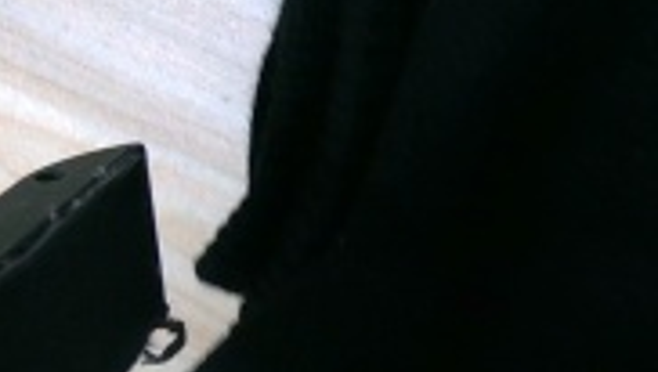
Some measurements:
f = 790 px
<question>7 centimeters: is the spot at pixel (200, 41) farther than that from the camera?
A: Yes
B: No</question>
<answer>A: Yes</answer>
<question>Length of the straight line joining the folded black ribbed cloth near (609, 30) and the spot at pixel (388, 186)?
A: 4 centimeters
B: 3 centimeters</question>
<answer>A: 4 centimeters</answer>
<question>depth from camera for the spot at pixel (305, 254)
A: 67 centimeters
B: 31 centimeters
C: 14 centimeters
D: 7 centimeters</question>
<answer>C: 14 centimeters</answer>
